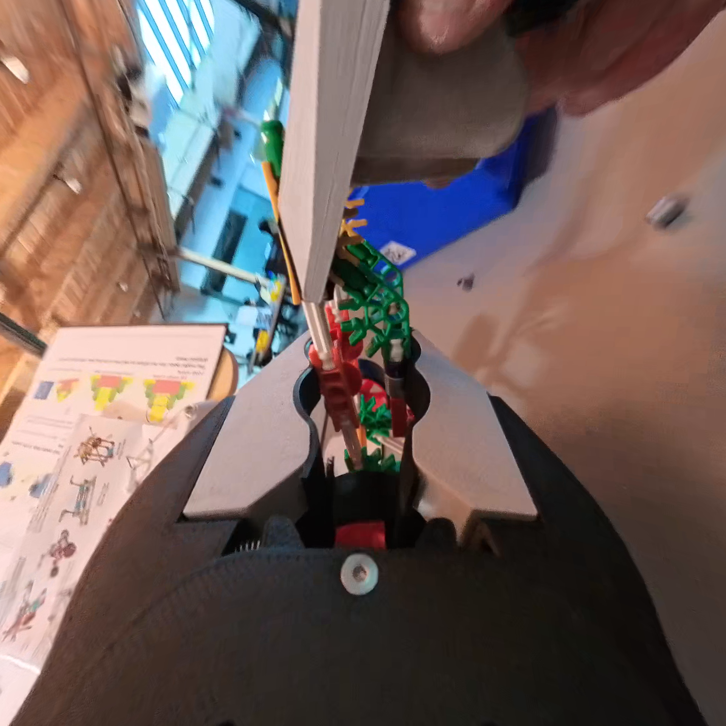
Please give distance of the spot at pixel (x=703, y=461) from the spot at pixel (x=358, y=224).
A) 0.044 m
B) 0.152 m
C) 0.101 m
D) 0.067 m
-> B) 0.152 m
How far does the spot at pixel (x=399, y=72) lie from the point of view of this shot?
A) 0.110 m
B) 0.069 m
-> B) 0.069 m
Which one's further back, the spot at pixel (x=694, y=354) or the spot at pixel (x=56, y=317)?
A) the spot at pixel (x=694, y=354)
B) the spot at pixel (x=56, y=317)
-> B) the spot at pixel (x=56, y=317)
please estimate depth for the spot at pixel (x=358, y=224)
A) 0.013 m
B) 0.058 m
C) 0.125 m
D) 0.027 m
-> C) 0.125 m
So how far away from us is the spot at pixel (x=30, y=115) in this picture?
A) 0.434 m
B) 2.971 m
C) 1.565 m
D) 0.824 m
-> B) 2.971 m
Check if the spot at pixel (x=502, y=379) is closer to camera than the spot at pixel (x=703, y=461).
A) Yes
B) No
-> B) No
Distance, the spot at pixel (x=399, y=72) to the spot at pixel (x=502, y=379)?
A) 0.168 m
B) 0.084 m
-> A) 0.168 m
